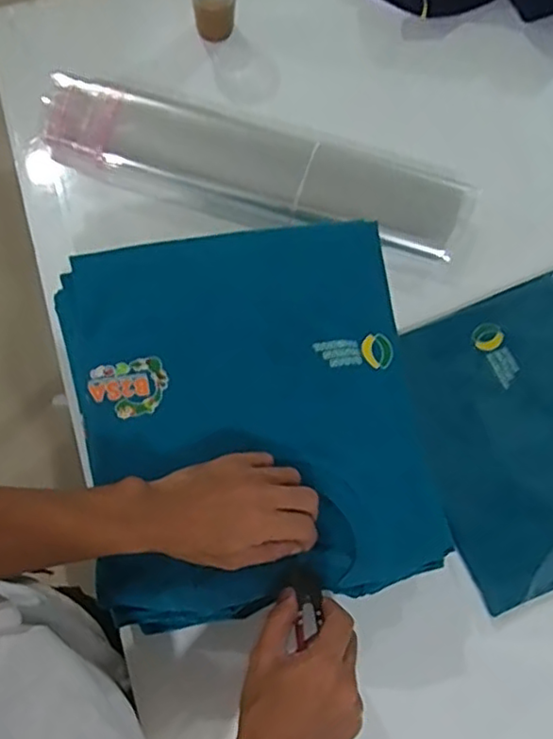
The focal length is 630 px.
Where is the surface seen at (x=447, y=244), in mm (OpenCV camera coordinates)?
(173, -123, 686)

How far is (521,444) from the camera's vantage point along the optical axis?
0.627 m

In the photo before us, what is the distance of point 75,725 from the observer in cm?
35.5

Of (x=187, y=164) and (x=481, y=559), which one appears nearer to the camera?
(x=481, y=559)

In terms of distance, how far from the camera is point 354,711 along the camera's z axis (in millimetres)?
422

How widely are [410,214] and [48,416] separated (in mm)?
1164

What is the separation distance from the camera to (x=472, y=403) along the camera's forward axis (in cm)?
63.8

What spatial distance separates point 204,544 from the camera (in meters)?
0.460

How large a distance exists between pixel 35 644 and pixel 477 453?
43.9 centimetres

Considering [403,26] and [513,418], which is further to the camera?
[403,26]

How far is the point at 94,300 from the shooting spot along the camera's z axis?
1.893 feet

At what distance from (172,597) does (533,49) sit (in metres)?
0.726

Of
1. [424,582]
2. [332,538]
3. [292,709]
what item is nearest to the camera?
[292,709]

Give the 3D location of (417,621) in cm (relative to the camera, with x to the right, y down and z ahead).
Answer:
(13.3, 23.7, 57.4)

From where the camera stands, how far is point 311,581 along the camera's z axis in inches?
19.68

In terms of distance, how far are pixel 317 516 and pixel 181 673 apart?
0.197 meters

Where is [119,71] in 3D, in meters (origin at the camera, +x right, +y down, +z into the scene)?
(-0.181, -0.333, 0.755)

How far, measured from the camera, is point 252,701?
1.399ft

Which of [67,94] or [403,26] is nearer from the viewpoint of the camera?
[67,94]

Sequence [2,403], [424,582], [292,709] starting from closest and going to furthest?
1. [292,709]
2. [424,582]
3. [2,403]

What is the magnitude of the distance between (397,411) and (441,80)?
397 mm

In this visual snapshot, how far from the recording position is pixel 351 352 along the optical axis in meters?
0.554

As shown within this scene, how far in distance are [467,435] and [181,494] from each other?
30.1 cm
